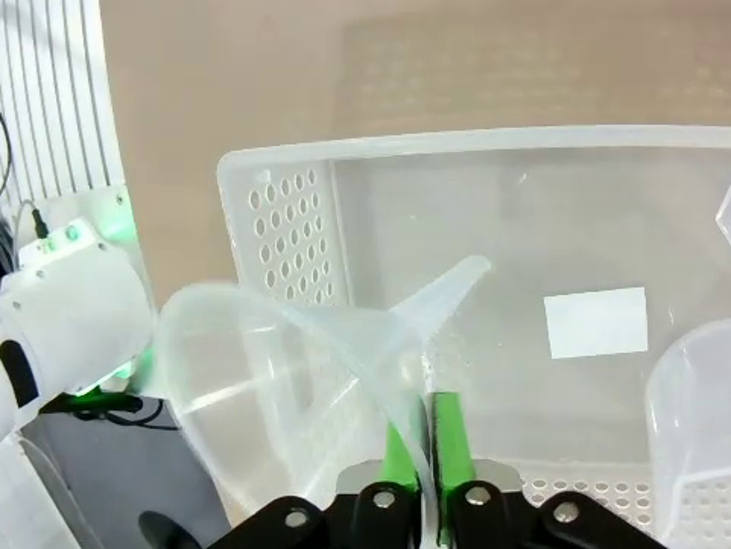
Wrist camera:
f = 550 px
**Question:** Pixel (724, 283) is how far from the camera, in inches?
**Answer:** 9 inches.

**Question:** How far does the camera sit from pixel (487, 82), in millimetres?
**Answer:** 237 millimetres.

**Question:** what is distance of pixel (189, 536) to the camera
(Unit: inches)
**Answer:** 75 inches.

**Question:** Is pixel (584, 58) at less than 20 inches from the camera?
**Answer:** Yes.

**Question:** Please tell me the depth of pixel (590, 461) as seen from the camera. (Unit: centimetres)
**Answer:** 29 centimetres.

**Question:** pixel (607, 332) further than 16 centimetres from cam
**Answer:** Yes.

